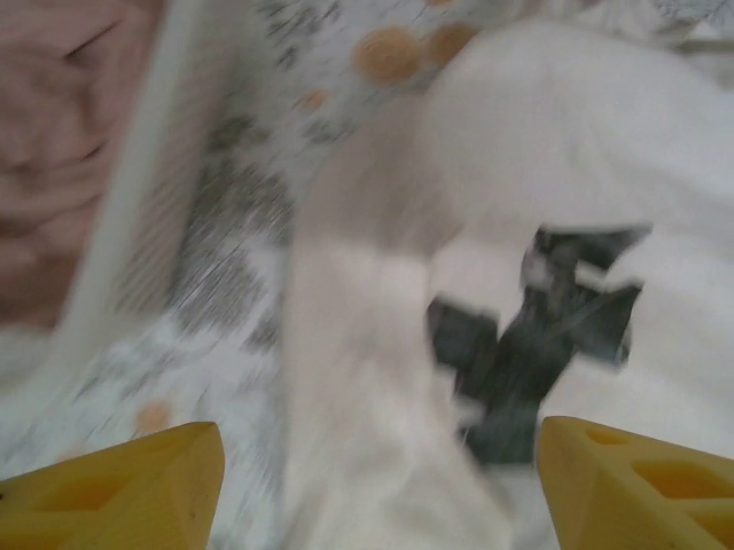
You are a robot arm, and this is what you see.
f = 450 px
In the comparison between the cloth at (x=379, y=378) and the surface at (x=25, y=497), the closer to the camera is the surface at (x=25, y=497).
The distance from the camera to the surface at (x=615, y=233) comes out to 0.239 metres.
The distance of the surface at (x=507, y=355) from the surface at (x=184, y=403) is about 0.176 metres.
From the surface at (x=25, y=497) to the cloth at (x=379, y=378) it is 0.182 metres.
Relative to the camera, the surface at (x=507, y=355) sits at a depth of 0.232 metres.
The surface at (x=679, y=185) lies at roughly 0.241 metres from the camera.
